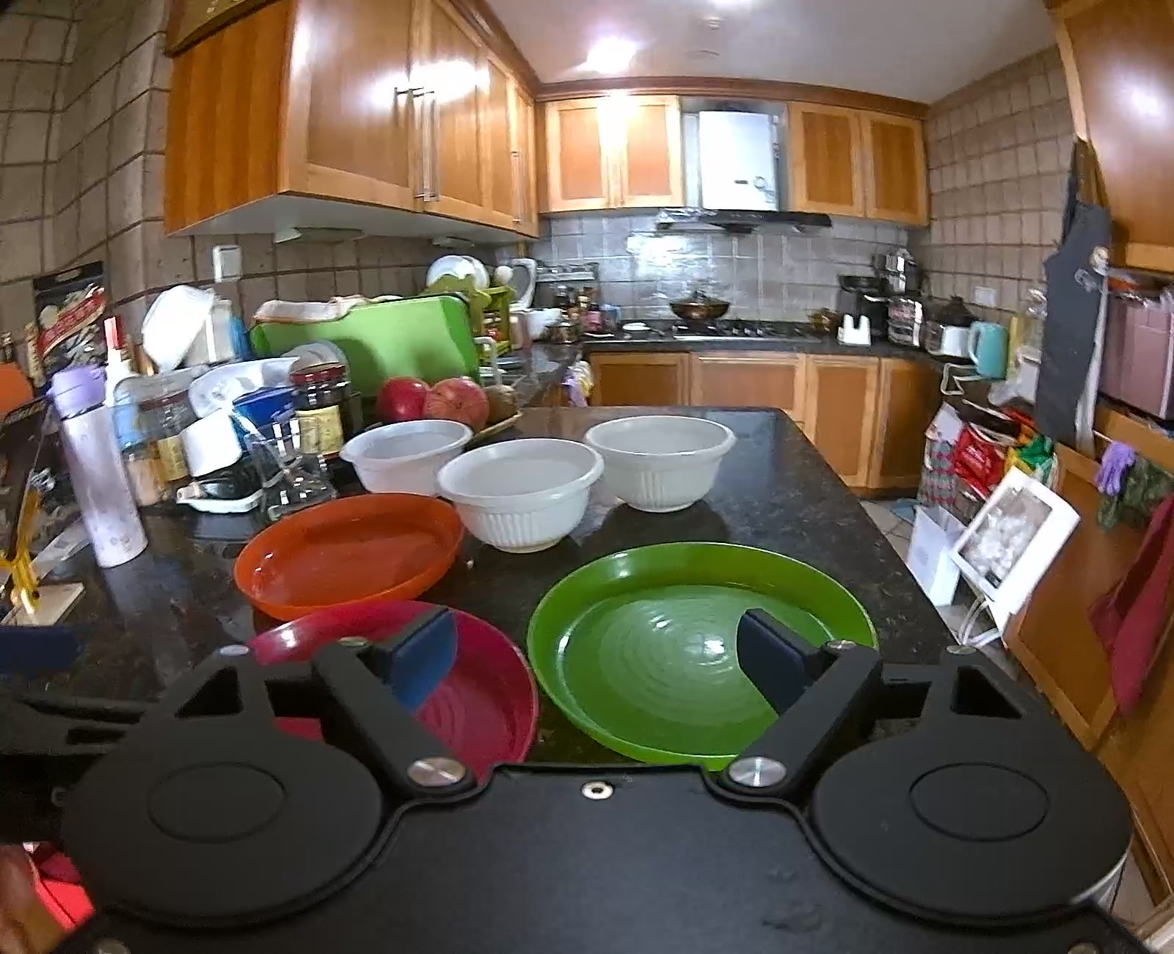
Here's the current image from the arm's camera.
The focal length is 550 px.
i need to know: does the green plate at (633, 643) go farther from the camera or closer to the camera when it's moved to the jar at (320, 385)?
farther

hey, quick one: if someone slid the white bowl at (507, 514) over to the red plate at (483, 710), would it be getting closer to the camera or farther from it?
closer

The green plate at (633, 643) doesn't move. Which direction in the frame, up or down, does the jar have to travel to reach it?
down

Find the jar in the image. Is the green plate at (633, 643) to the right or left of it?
right

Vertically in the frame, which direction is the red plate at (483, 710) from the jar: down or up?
down

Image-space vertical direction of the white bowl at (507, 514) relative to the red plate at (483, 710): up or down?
up

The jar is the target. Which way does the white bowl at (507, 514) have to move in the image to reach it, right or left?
left

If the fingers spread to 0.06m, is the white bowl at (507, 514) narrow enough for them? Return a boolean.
false

